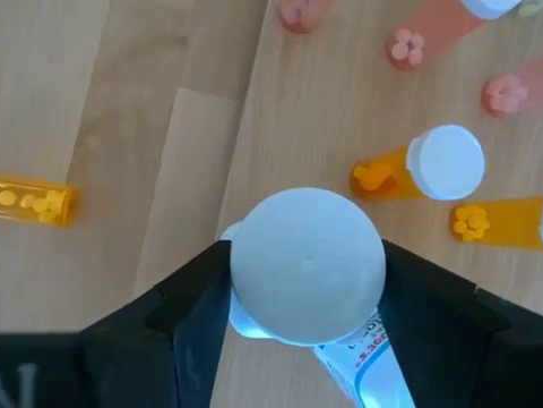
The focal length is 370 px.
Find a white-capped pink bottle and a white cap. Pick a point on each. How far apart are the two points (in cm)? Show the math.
White-capped pink bottle: at (446, 18), depth ≈ 15.5 cm
White cap: at (446, 156), depth ≈ 12.5 cm
Difference across the image ≈ 6.5 cm
Depth difference = 15.5 − 12.5 = 3.0 cm
Distance = √(difference across the image² + depth difference²) = √(6.5² + 3.0²) = 7.2 cm
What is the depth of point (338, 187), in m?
0.177
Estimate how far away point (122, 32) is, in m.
0.208
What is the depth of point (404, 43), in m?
0.187
